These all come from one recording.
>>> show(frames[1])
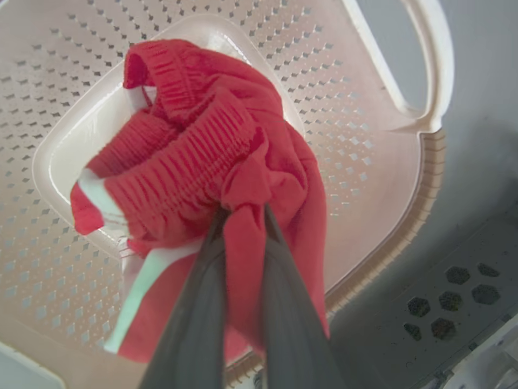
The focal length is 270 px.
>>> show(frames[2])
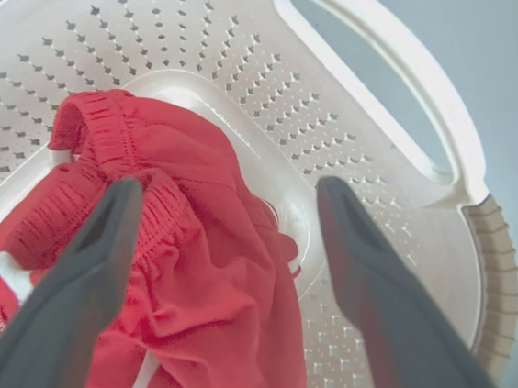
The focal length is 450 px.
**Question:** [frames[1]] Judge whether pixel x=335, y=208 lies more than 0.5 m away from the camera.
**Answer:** No

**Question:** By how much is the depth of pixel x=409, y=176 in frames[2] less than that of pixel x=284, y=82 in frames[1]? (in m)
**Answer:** 0.041

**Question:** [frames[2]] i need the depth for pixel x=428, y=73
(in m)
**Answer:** 0.180

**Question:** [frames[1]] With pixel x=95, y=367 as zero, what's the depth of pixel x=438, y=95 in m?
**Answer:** -0.030

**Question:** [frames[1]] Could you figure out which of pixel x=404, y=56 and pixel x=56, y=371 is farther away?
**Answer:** pixel x=404, y=56

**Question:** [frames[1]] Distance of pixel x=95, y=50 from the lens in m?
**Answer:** 0.162

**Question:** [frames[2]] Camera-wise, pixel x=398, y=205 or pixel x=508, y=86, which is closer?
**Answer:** pixel x=398, y=205

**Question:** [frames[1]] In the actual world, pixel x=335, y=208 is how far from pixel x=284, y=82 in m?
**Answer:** 0.133

